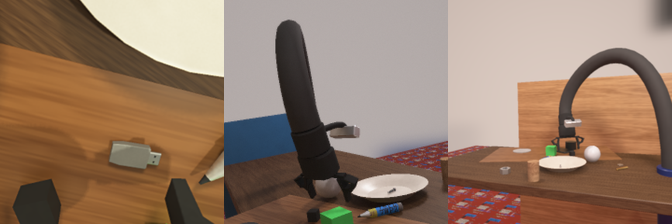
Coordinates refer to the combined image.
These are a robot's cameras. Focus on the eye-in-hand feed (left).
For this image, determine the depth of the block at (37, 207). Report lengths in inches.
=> Roughly 6.1 inches from the viewpoint.
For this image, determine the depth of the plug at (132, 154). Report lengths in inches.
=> Roughly 6.4 inches from the viewpoint.
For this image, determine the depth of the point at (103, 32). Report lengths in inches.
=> Roughly 5.7 inches from the viewpoint.
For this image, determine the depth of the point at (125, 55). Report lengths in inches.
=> Roughly 5.9 inches from the viewpoint.
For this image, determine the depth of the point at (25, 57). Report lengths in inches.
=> Roughly 5.7 inches from the viewpoint.
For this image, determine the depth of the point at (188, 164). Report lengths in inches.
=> Roughly 6.9 inches from the viewpoint.
